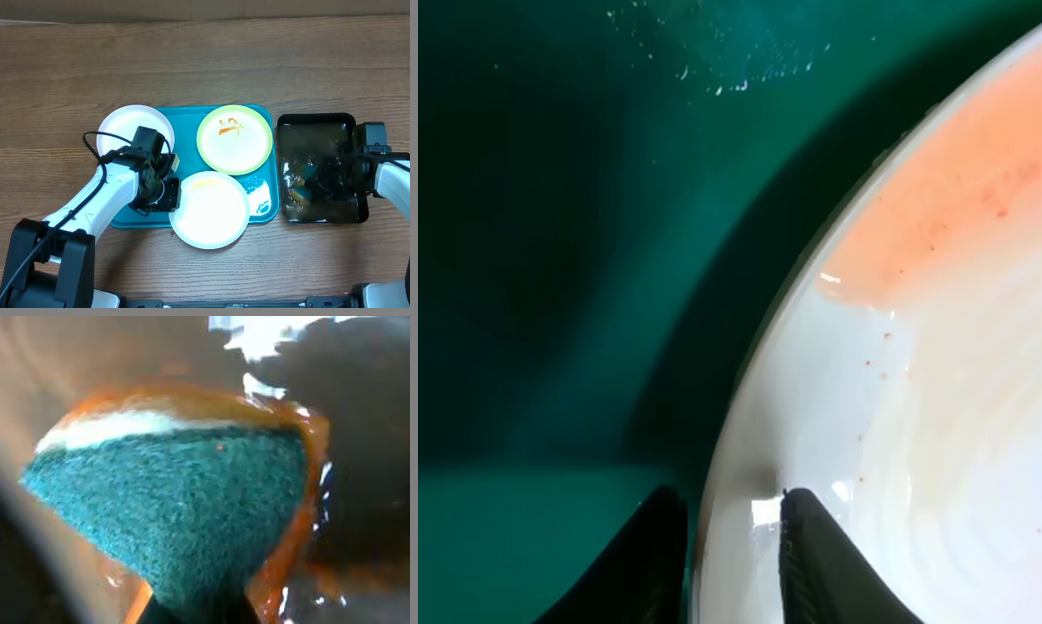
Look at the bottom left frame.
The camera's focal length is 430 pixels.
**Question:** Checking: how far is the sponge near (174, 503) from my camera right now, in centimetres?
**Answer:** 7.7 cm, roughly.

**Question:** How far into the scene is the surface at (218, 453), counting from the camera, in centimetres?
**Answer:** Estimated at 7.5 cm.

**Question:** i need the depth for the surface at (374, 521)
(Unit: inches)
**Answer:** 3.1 in.

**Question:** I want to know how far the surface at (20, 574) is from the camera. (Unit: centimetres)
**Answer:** The depth is 13.4 cm.

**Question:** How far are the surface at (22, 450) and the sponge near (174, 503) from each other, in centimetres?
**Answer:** My estimate is 5.8 cm.

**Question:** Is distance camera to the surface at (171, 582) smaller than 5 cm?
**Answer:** Nope.

